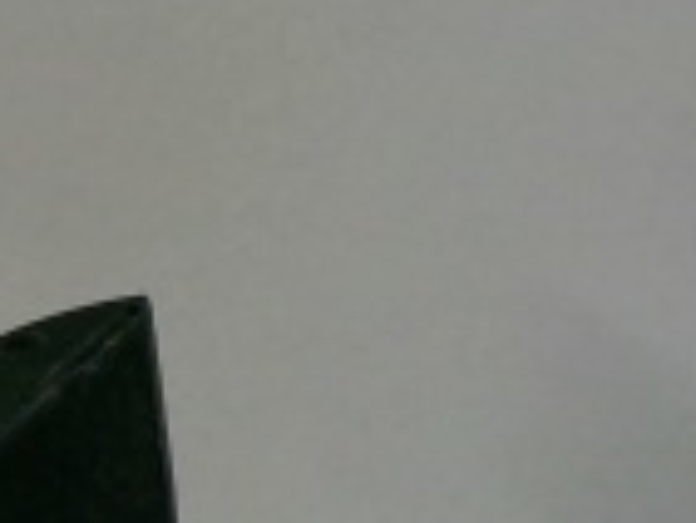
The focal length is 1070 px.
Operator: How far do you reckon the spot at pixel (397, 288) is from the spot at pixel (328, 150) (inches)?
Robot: About 1.6 in
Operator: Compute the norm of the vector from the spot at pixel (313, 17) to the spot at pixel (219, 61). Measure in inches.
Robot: About 0.9 in
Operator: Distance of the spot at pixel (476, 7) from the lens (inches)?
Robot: About 8.8 in
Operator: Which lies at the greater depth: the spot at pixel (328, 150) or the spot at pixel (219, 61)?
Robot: The spot at pixel (219, 61)
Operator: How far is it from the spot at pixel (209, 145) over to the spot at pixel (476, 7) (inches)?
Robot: About 2.4 in
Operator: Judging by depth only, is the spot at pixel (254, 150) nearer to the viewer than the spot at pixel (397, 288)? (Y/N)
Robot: N
